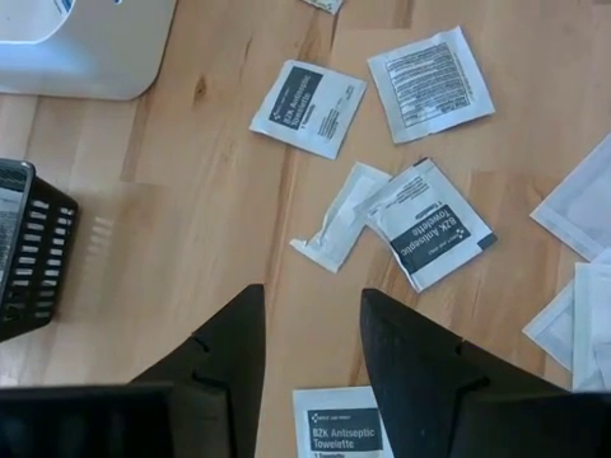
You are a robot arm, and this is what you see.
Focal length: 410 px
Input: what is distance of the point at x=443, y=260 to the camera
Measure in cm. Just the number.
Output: 21.2
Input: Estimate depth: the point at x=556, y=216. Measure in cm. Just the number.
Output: 20.4
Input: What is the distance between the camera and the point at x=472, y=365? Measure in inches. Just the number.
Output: 2.7
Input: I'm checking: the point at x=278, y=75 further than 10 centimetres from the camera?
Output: yes
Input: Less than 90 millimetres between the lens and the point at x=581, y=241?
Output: no
